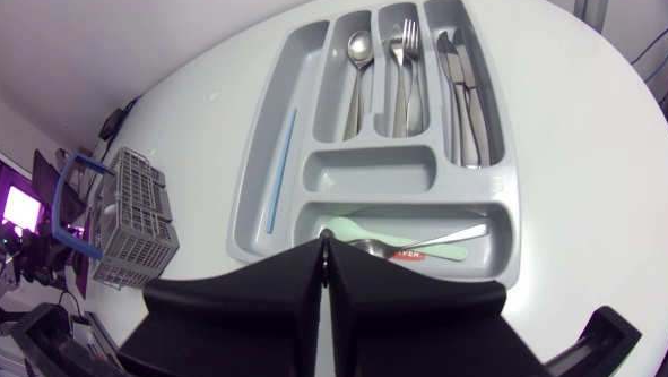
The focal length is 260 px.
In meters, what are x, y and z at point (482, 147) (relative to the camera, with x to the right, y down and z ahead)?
(0.146, -0.038, 0.221)

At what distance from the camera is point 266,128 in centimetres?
31.8

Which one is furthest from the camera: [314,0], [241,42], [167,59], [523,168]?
[167,59]

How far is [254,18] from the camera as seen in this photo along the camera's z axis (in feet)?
1.89

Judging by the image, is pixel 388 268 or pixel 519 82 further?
pixel 519 82

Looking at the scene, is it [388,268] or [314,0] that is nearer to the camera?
[388,268]

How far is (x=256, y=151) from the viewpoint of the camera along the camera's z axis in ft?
0.99

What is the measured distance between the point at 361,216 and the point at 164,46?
0.89m

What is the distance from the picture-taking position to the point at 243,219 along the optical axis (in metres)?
0.28

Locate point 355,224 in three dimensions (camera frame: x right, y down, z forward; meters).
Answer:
(0.021, 0.035, 0.246)

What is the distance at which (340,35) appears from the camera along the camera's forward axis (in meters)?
0.33

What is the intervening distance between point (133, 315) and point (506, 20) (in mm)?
843

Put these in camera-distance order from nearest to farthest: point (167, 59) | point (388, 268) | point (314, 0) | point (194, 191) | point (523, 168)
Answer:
1. point (388, 268)
2. point (523, 168)
3. point (194, 191)
4. point (314, 0)
5. point (167, 59)

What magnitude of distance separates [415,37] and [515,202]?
24.9 centimetres

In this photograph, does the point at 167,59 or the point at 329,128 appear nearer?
the point at 329,128

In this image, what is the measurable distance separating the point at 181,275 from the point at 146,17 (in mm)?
786

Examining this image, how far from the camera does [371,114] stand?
0.779 feet

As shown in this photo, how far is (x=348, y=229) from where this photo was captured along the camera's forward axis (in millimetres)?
246

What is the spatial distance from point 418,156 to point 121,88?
4.270ft

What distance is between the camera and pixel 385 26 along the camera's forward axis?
0.30 meters

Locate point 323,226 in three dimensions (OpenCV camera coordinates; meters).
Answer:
(-0.010, 0.039, 0.258)

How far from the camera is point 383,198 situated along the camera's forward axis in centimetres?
21.0

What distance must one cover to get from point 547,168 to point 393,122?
0.583ft
